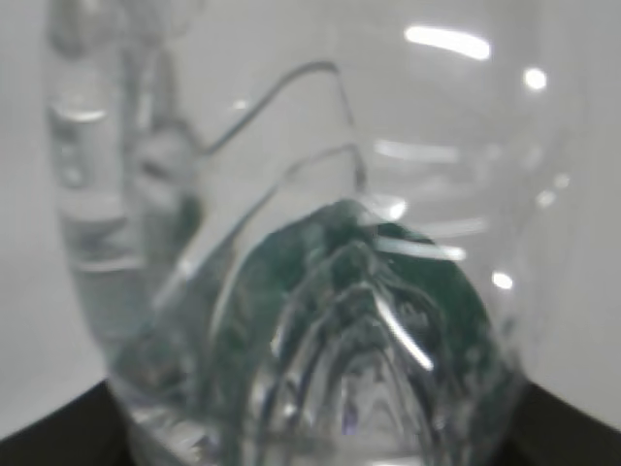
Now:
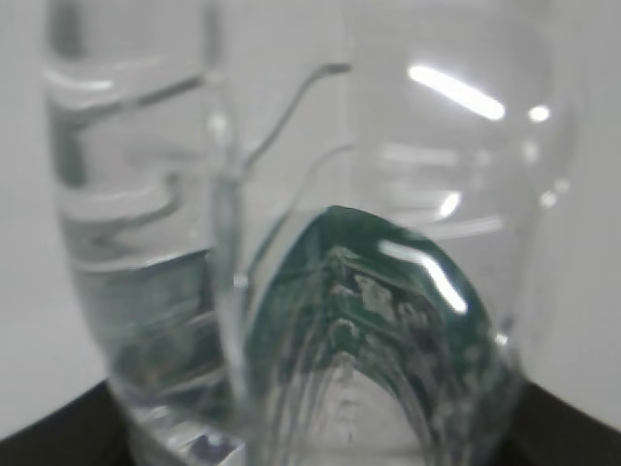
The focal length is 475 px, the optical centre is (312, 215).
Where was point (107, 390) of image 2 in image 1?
on the gripper
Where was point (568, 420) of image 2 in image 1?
on the gripper
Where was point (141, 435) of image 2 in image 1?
on the gripper
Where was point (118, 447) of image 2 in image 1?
on the gripper
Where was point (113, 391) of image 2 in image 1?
on the gripper
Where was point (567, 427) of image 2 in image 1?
on the gripper
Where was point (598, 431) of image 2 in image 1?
on the gripper
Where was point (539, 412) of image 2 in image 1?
on the gripper
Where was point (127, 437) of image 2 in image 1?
on the gripper
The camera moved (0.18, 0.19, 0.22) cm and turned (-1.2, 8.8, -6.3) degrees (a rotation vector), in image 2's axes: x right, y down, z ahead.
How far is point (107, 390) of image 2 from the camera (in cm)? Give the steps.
In image 1: it moves with the camera, so can't triangulate
Depth by eye ≈ 7.9 cm
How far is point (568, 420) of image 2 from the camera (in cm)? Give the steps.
In image 1: it moves with the camera, so can't triangulate
Depth by eye ≈ 7.0 cm
